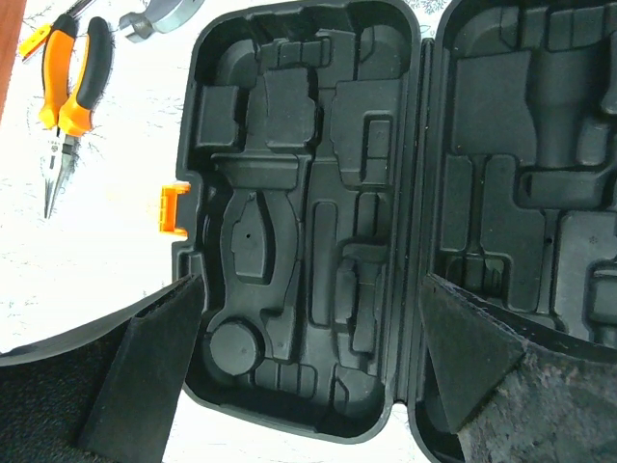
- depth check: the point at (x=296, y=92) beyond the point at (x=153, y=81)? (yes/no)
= No
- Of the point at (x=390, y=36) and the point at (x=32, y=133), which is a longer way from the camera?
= point at (x=32, y=133)
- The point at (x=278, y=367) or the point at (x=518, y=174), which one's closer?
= point at (x=518, y=174)
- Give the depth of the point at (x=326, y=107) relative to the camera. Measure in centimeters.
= 23.3
